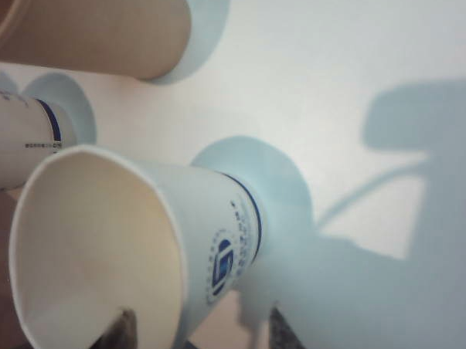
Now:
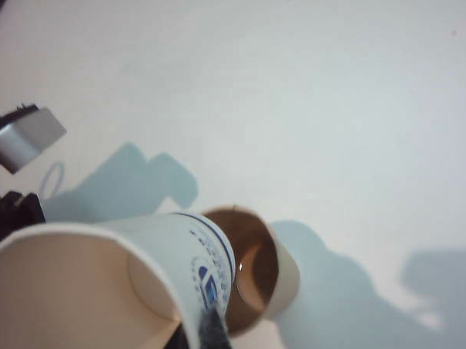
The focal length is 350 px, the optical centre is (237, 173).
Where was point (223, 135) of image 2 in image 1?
out of view
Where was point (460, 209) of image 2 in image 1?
out of view
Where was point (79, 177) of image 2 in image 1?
out of view
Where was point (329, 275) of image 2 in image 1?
[234, 3]
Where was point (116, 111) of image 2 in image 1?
out of view
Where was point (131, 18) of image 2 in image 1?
out of view
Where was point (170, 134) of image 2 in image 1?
out of view
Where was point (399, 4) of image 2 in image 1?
out of view
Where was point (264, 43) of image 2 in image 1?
out of view
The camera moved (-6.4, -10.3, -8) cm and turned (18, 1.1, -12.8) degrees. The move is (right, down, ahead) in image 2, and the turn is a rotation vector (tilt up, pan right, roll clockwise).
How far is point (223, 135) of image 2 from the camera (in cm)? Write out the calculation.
Same point in image 1: out of view, so can't triangulate
Depth: about 35.3 cm
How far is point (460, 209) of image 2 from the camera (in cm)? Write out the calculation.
Same point in image 1: out of view, so can't triangulate
Depth: about 25.0 cm
